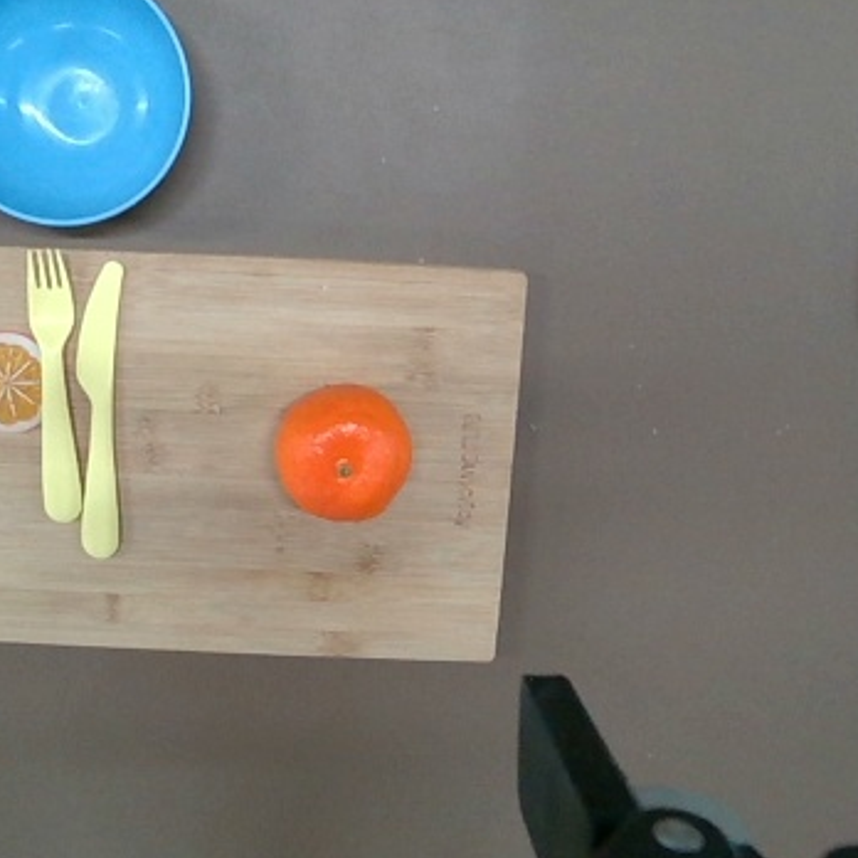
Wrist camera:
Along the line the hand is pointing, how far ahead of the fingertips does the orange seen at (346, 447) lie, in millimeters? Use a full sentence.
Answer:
The forward distance from the fingertips along the approach axis to the orange seen at (346, 447) is 331 millimeters.
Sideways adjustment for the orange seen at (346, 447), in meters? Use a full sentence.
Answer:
With respect to the gripper tips, the lateral displacement of the orange seen at (346, 447) is 0.033 meters right.
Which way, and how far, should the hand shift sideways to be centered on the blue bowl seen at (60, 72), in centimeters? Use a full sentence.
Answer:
Measured sideways from the fingers, the position of the blue bowl seen at (60, 72) is 12.2 centimeters left.
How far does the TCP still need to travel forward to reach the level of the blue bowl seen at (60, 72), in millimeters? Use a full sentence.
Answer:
The forward offset of the blue bowl seen at (60, 72) from the gripper's fingertips along the approach axis is 374 millimeters.
